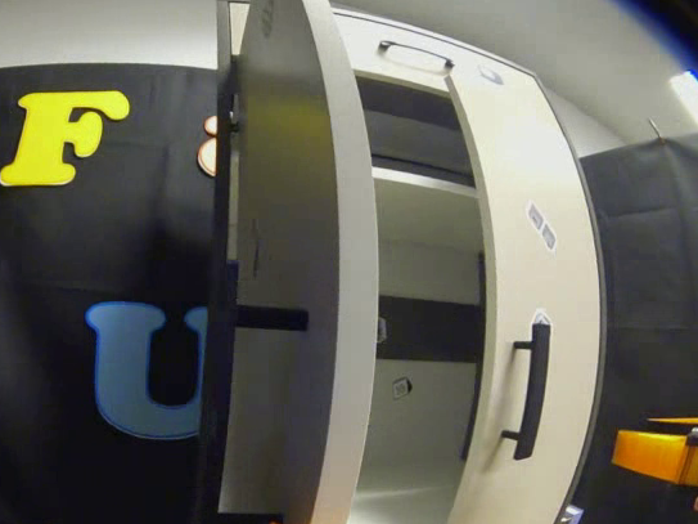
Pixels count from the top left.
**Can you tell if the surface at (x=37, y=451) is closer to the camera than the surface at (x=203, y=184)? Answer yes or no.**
yes

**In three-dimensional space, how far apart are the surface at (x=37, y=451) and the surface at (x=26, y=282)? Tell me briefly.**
I get 0.417 m.

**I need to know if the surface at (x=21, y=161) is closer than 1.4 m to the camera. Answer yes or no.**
yes

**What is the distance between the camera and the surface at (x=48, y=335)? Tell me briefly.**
Looks like 0.638 m.

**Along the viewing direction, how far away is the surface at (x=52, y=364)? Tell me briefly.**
Estimated at 0.627 m.

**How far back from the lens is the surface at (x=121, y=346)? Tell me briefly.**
The surface at (x=121, y=346) sits about 0.710 m away.

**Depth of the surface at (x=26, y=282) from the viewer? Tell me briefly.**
Roughly 0.639 m.

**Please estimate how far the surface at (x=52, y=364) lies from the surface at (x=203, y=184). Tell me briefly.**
The distance is about 0.567 m.

